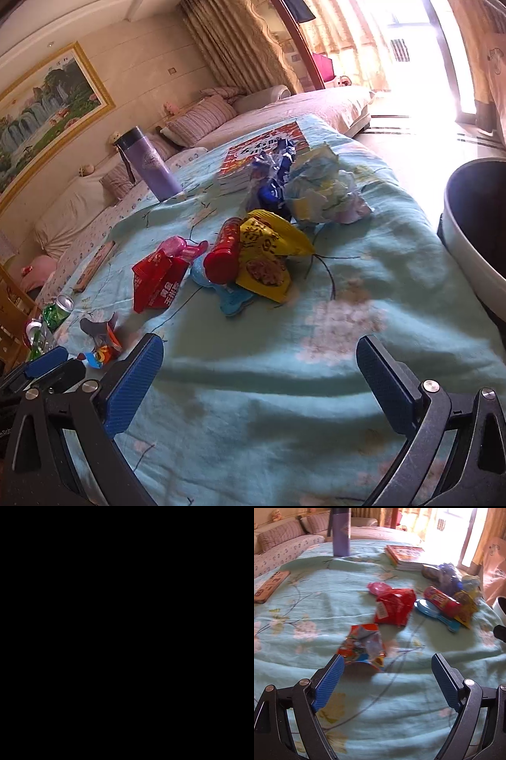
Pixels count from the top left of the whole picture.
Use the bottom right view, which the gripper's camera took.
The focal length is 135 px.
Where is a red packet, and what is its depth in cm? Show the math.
Location: (395, 606)
Edge pixels: (376, 603), (412, 608)
Span in pixels = √((412 − 376)² + (608 − 603)²) = 36 px
Real span ≈ 6.0 cm
Distance from the camera = focal length × real span / span in pixels = 135 × 6.0 / 36 = 22.5 cm
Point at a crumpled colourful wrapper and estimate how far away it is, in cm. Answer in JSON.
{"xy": [362, 646], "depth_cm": 15.6}
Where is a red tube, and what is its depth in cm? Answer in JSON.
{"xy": [440, 600], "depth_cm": 24.5}
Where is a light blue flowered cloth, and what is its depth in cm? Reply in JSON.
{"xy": [327, 597], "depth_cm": 26.1}
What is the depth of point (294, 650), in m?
0.17
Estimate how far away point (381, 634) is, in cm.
20.9
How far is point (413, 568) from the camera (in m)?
0.38
